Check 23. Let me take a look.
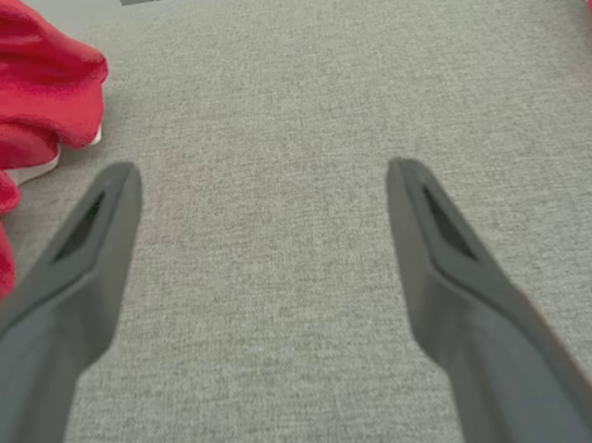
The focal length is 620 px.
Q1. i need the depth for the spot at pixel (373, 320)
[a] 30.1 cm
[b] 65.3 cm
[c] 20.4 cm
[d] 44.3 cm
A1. [c]

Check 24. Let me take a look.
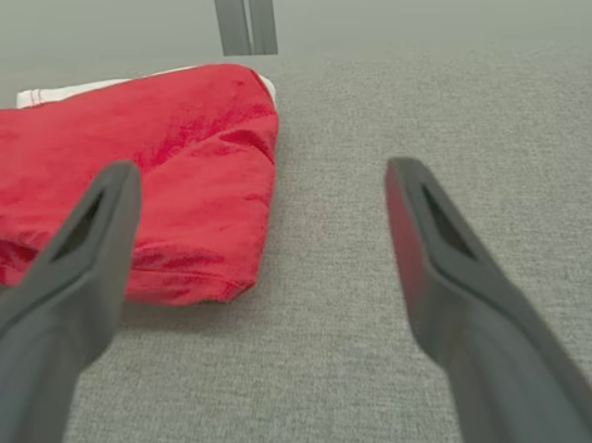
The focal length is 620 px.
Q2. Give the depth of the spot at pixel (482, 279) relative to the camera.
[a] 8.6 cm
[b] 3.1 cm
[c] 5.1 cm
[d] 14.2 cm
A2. [a]

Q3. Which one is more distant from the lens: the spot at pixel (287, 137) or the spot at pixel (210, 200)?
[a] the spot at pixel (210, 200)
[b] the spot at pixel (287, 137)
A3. [b]

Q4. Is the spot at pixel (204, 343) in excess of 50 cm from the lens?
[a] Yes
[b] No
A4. [b]

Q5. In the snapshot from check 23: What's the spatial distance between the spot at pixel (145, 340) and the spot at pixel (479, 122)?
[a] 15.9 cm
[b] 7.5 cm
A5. [a]

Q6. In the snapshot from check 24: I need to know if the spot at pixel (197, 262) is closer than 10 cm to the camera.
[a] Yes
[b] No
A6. [b]

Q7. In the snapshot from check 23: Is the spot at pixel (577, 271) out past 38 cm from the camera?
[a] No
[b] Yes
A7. [a]

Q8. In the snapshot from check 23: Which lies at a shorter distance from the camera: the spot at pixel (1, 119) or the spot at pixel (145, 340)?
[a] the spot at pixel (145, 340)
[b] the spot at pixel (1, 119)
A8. [a]

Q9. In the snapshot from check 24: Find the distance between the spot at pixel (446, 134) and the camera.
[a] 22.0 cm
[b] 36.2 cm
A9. [b]

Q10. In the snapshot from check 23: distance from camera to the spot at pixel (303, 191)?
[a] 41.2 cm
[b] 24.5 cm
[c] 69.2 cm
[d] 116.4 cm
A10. [b]

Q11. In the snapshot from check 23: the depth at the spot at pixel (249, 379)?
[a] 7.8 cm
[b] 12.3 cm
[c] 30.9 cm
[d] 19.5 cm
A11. [d]

